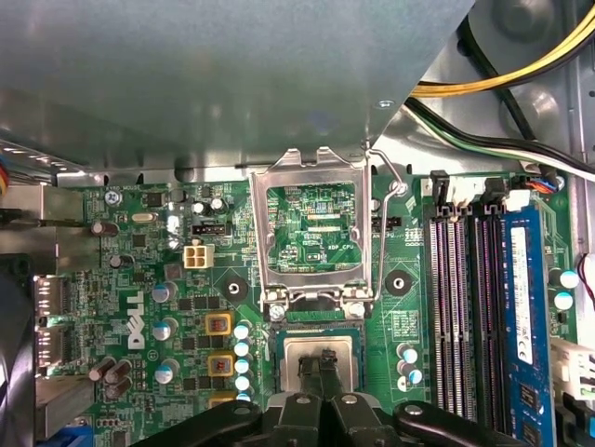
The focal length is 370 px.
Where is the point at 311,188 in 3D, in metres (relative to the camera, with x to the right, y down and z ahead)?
(0.006, -0.018, 0.168)

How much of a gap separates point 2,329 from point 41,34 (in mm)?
93

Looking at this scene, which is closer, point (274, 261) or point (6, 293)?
point (6, 293)

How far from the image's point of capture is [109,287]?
0.171m

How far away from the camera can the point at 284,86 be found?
0.090m

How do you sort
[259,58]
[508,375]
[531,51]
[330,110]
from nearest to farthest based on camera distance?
[259,58] → [330,110] → [508,375] → [531,51]

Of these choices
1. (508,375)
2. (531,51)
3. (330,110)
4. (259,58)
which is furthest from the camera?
(531,51)

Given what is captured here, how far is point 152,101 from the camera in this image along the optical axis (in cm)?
9.7

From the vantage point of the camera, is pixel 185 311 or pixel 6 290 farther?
pixel 185 311

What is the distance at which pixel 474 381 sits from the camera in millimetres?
165

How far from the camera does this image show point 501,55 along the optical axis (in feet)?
0.599

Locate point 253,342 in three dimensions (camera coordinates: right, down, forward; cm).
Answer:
(-2.0, 5.2, 16.7)

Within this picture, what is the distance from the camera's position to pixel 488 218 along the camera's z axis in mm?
161

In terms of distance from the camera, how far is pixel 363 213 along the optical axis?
152 millimetres

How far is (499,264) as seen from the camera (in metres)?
0.160

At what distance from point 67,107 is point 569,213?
0.671ft

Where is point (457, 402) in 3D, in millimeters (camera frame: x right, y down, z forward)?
(72, 78, 163)

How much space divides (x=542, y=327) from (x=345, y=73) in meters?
0.120

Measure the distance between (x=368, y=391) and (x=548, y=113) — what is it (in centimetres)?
16.1

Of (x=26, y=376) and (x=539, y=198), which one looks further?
(x=539, y=198)

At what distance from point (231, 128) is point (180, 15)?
63 millimetres

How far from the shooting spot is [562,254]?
168mm

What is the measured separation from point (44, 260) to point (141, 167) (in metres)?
0.059
